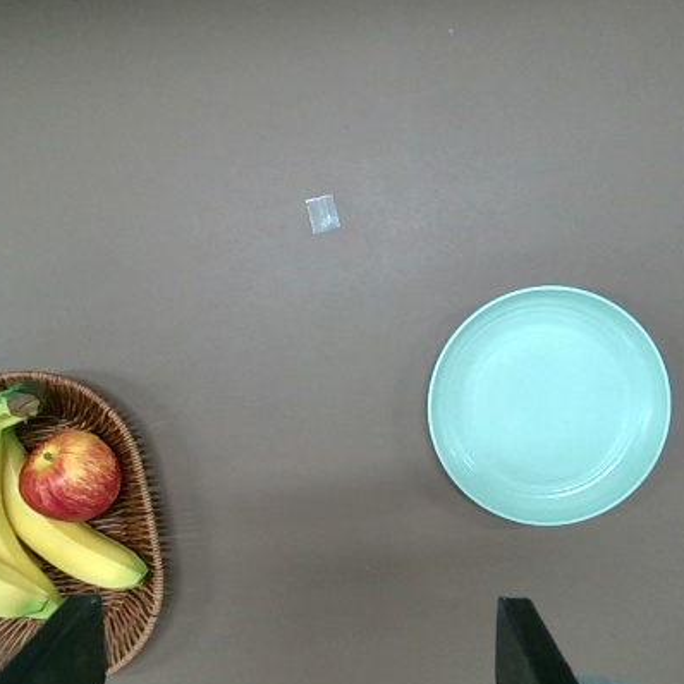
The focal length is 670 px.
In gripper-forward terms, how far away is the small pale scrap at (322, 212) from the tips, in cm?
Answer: 42.2 cm.
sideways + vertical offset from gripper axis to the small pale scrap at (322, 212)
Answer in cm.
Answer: Left 0.9 cm / up 15.2 cm.
